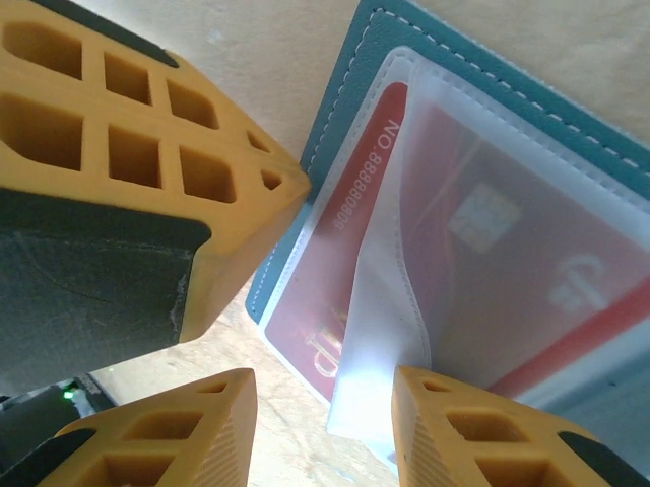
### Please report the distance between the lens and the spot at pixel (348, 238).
3.7 in

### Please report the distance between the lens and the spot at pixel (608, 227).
2.4 in

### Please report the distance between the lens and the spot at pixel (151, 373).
9.2 in

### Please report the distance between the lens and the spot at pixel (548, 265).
2.7 in

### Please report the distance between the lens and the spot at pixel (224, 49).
4.2 in

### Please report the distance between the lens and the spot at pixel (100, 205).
1.9 in

